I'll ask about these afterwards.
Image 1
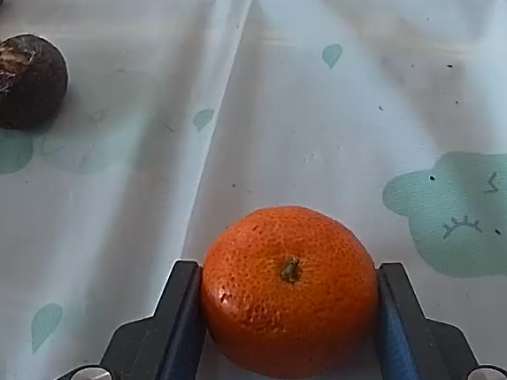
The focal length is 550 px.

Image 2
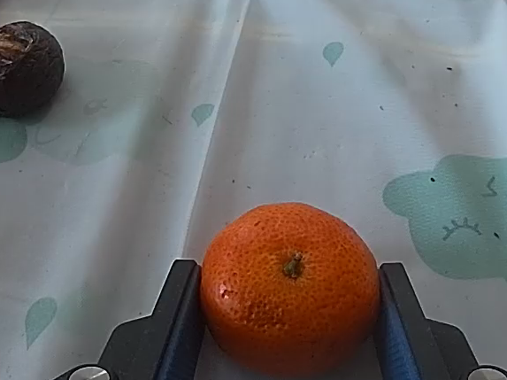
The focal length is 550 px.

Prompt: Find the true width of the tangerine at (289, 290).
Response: 3.6 cm

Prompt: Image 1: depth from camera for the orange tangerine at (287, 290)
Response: 10.1 cm

